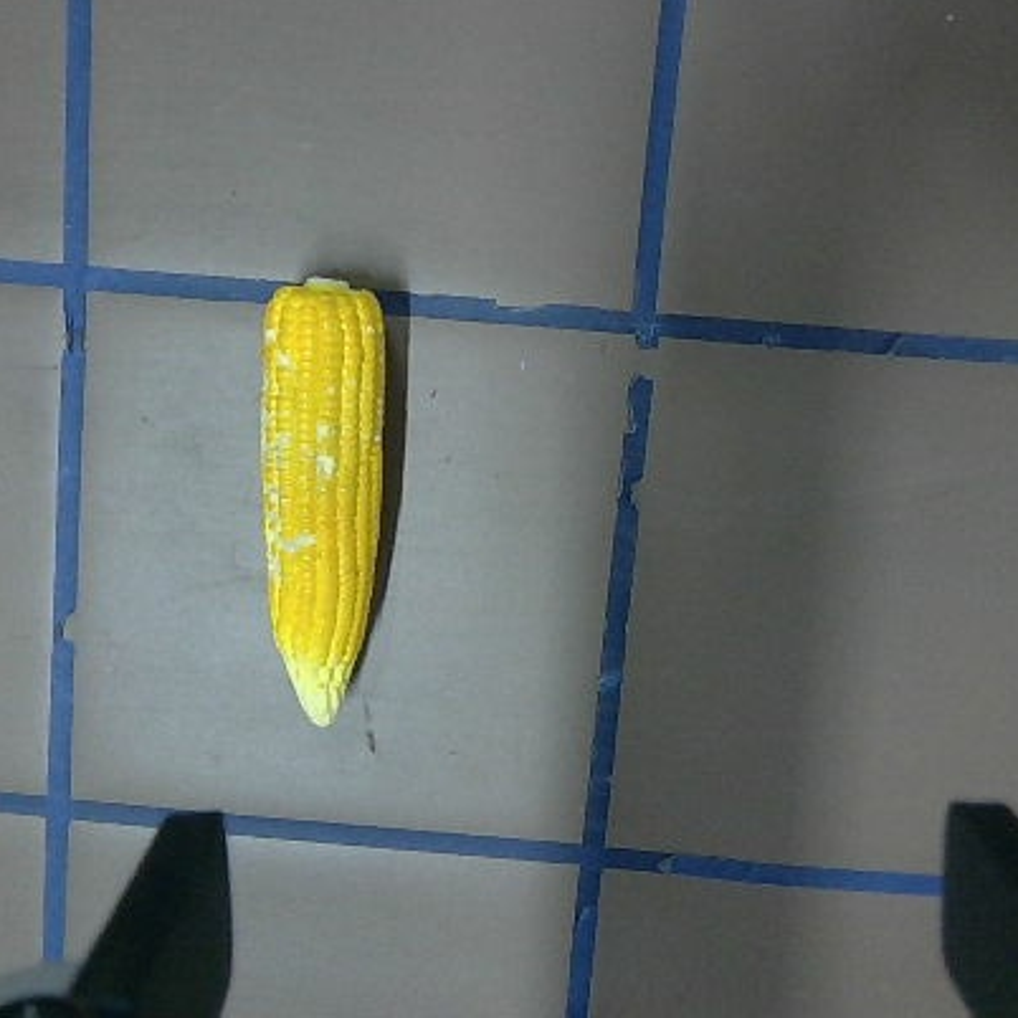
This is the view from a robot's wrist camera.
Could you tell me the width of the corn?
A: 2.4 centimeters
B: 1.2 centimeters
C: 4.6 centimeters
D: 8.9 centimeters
C
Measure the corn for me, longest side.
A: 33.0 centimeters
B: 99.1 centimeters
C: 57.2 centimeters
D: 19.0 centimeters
D
